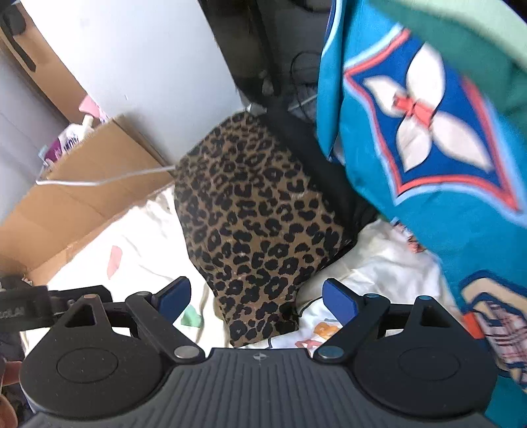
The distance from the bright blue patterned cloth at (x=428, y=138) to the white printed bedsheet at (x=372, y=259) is 19.1 cm.
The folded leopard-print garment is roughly 20.0 cm across.
